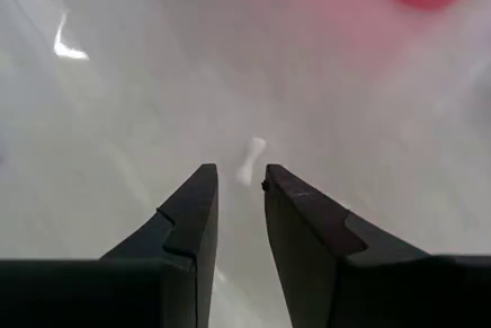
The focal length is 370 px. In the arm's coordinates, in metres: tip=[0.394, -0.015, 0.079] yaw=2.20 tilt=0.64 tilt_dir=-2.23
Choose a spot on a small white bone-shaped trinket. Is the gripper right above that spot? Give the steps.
Small white bone-shaped trinket: at (250, 161)
Spot straight below the gripper: (266, 197)
Offset right in the picture ≈ -0.007 m
Offset up in the picture ≈ 0.018 m
Picture right, in the arm's axes = (cos(yaw), sin(yaw)) = (cos(2.20), sin(2.20)) = (-0.589, 0.808)
Picture up, in the arm's axes = (-sin(yaw), cos(yaw)) = (-0.808, -0.589)
Move = offset right × picture right + offset up × picture up = -0.007 × (-0.589, 0.808) + 0.018 × (-0.808, -0.589) = (-0.010, -0.016) m
New position = tip + move = (0.394, -0.015) + (-0.010, -0.016) = (0.384, -0.031) m
Distance to move = √((-0.010)² + (-0.016)²) = 0.019 m
Lined up (within 0.02 m)? 0.019 < 0.02, so yes
